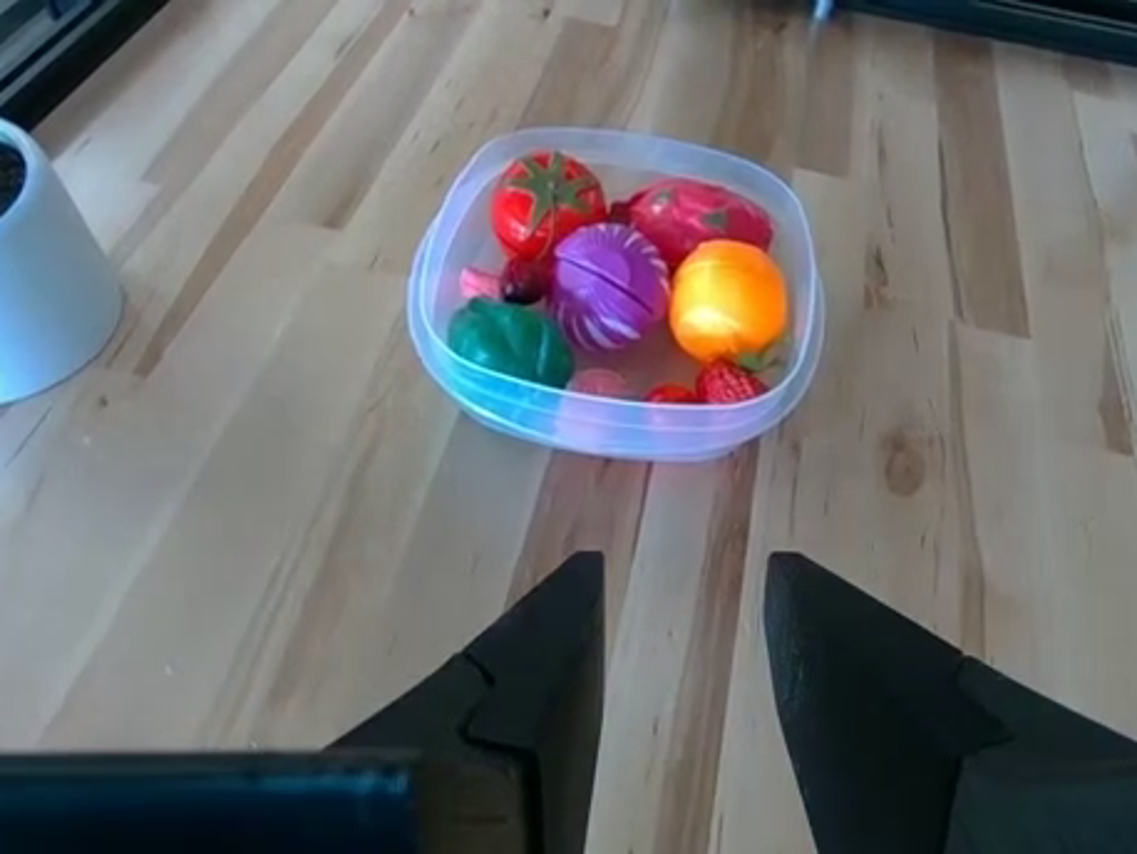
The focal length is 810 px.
The span of the produce seen at (646, 286) from edge to edge is 1.9 inches.
As far as I can tell, the produce seen at (646, 286) is 13.1 inches from the camera.
The camera sees the tomato seen at (549, 194) at a depth of 13.9 inches.
